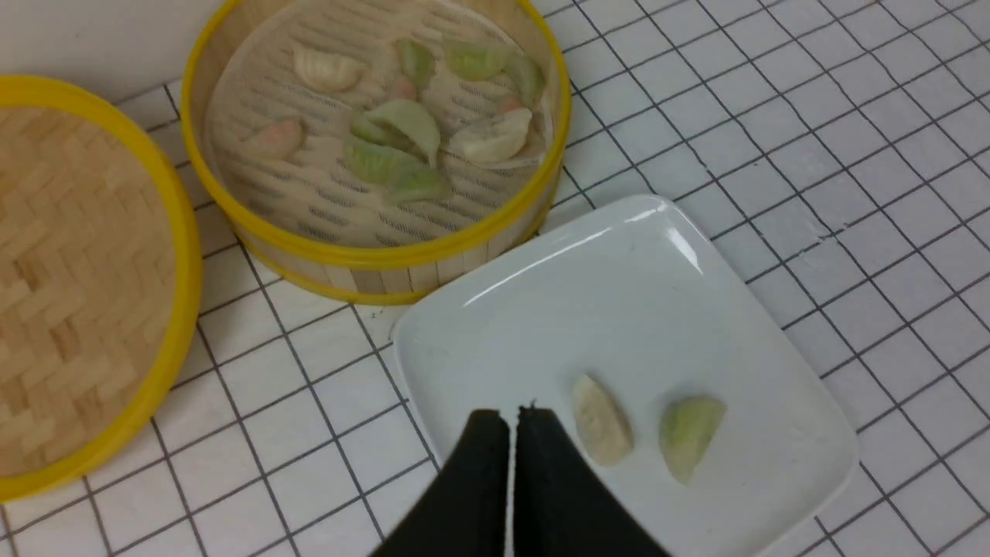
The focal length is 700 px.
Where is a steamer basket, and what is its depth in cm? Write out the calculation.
Position in the image: (366, 252)
Endpoints: (189, 152), (562, 152)
Size in the image = 562 - 189 = 373 px
Actual size ≈ 23.5 cm
Distance = focal length * actual size / size in the image = 700 * 23.5 / 373 = 44.1 cm
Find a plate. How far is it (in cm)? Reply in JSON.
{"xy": [616, 302], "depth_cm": 48.1}
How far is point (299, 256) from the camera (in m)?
0.425
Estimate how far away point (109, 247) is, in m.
0.443
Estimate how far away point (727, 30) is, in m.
0.604
